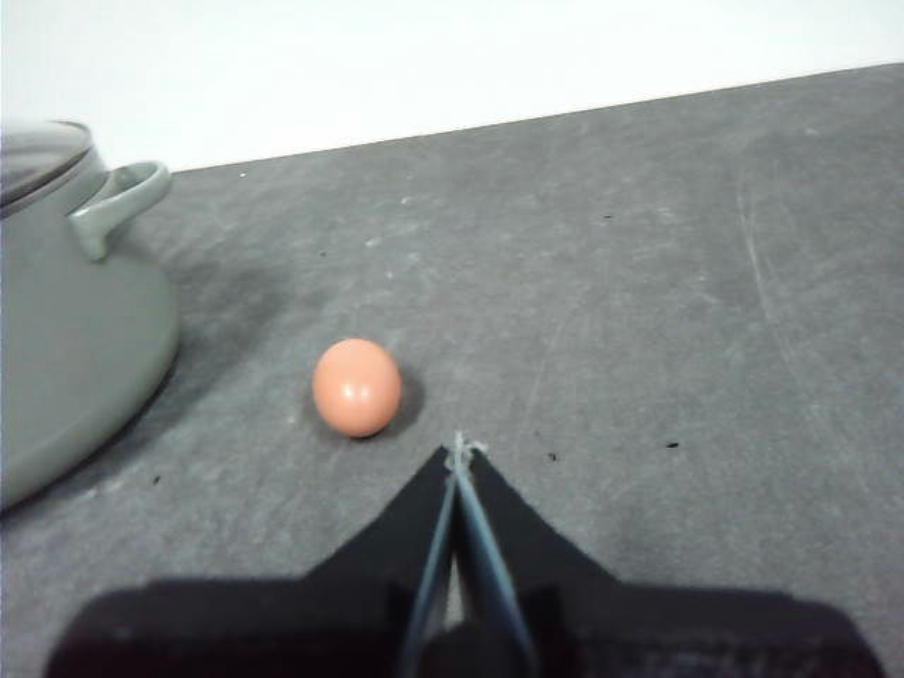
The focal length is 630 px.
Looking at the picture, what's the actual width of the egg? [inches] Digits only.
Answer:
1.7
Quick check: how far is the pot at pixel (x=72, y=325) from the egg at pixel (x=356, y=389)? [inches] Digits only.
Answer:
5.3
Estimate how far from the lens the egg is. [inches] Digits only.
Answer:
11.7
